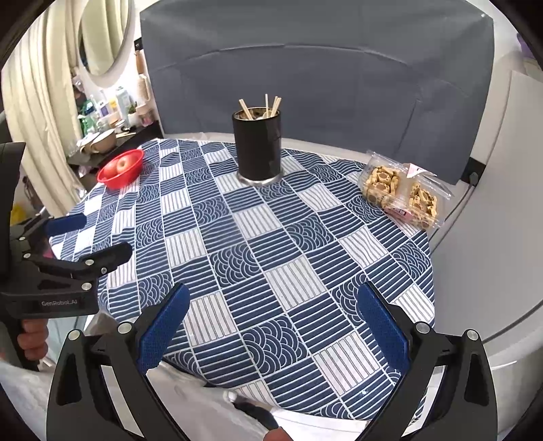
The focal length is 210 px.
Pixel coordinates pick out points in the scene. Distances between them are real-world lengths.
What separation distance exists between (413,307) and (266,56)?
674 mm

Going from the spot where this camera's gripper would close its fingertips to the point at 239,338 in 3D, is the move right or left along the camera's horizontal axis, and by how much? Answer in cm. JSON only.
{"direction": "left", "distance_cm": 4.4}

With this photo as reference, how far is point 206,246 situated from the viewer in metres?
0.365

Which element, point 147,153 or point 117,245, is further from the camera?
point 147,153

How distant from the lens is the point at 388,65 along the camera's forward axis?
34.1 cm

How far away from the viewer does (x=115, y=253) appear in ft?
0.425

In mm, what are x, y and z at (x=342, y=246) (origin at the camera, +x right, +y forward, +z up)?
(128, 356, -36)

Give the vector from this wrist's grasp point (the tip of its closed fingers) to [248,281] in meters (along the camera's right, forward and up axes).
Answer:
(-0.036, 0.189, -0.050)

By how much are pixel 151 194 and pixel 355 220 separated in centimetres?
49.6

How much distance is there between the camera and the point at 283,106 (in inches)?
21.53

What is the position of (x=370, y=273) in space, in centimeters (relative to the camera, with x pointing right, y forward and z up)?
(16.6, 31.4, -7.9)

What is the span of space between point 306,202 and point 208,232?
21.0 centimetres

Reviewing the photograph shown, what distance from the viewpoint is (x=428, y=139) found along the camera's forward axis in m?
0.428

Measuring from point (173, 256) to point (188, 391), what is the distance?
0.236 meters

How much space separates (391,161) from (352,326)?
41.2cm

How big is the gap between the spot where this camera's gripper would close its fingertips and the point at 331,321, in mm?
191

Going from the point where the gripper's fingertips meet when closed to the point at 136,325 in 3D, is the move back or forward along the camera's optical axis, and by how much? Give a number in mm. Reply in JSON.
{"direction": "back", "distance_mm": 62}

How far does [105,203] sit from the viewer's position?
475mm

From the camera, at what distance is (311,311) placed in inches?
11.03

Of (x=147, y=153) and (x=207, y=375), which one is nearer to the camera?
(x=207, y=375)

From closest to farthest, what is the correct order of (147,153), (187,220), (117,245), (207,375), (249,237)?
(117,245), (207,375), (249,237), (187,220), (147,153)

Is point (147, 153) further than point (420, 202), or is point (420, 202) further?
point (147, 153)

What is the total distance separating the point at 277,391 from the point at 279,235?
259 millimetres

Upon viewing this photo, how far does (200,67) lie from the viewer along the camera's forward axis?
51.5 centimetres

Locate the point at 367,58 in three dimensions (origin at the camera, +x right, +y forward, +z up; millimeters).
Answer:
(240, 351, 416)

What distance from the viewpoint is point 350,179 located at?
18.96 inches

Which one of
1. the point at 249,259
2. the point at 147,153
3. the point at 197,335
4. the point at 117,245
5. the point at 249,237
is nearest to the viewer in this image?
the point at 117,245
